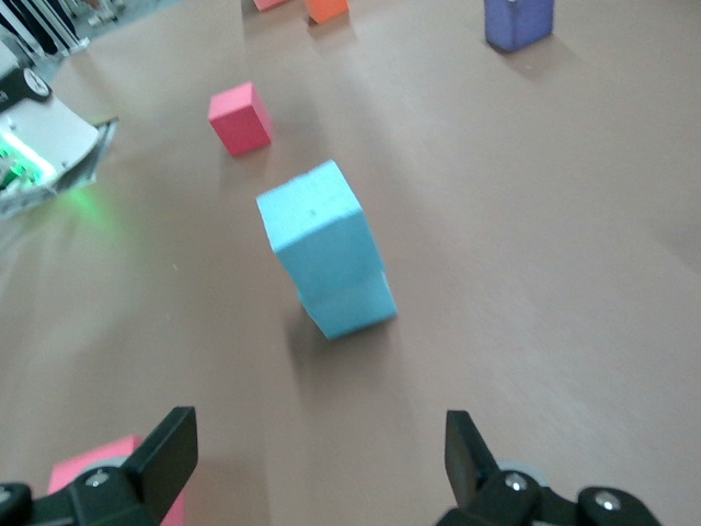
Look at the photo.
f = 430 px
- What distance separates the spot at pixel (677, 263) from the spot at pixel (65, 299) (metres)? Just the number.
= 0.598
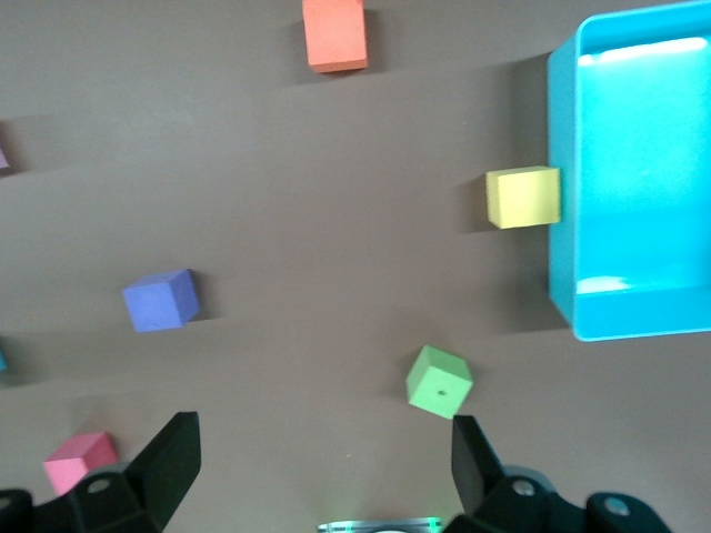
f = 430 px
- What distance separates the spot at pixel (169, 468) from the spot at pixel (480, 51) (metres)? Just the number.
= 0.506
